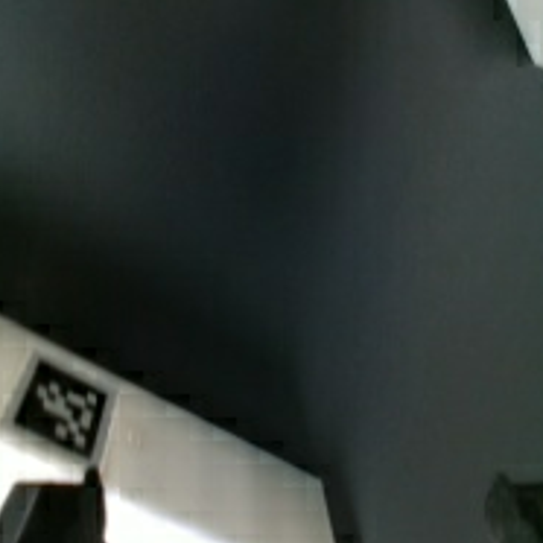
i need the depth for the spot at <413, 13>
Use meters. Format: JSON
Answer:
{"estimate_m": 0.13}
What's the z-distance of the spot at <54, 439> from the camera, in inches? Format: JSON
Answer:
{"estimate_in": 5}
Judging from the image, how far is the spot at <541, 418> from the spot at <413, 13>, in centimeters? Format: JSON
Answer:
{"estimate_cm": 10}
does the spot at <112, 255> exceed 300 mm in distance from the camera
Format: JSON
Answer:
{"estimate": false}
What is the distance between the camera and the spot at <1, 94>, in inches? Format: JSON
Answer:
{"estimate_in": 5}
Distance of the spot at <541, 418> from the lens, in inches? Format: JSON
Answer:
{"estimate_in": 7}
